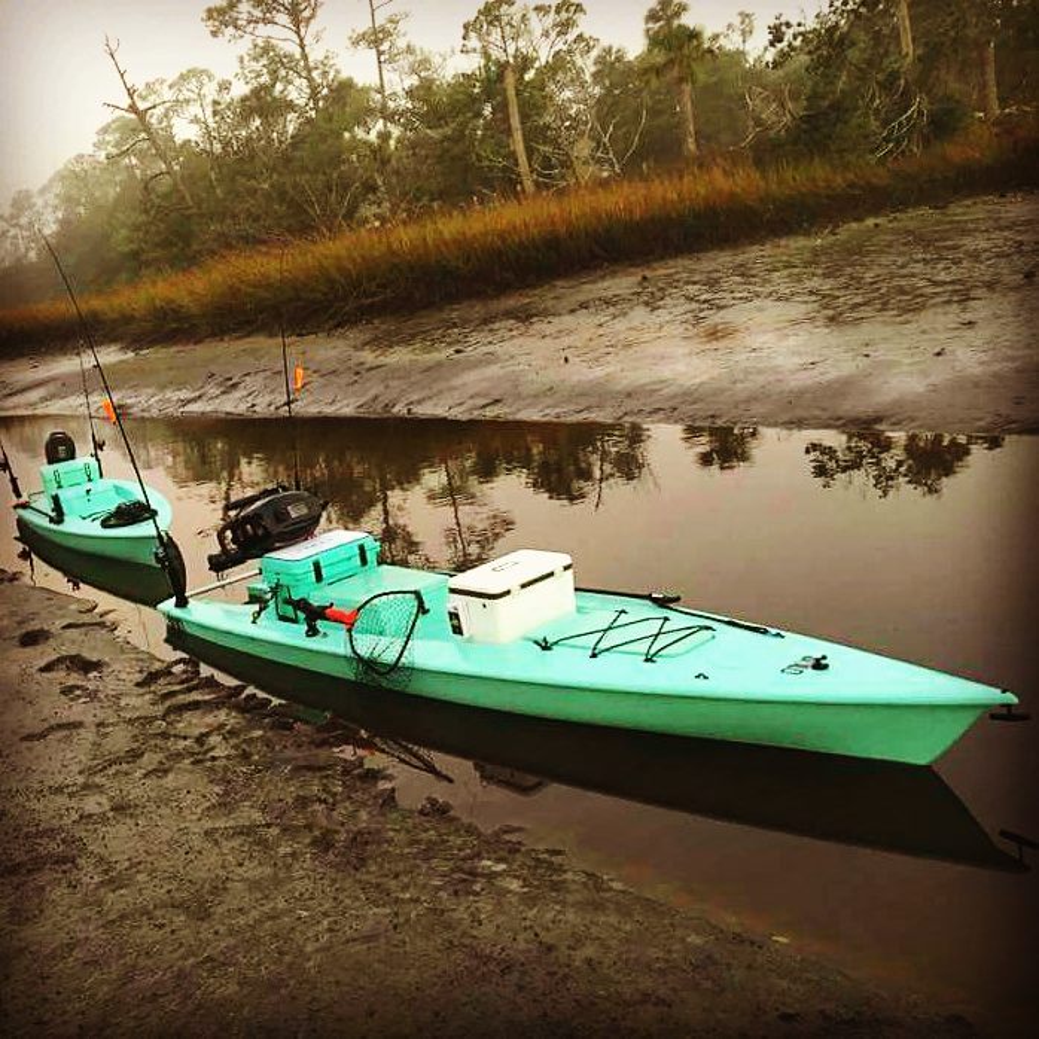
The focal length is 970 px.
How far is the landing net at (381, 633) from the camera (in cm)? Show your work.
Endpoints: (417, 590), (376, 678)
Actual size ≈ 39.7 cm
Size in the image = √((417 − 376)² + (678 − 590)²) = 97 px
Depth = focal length × actual size ÷ size in the image = 970 × 39.7 ÷ 97 = 397.0 cm
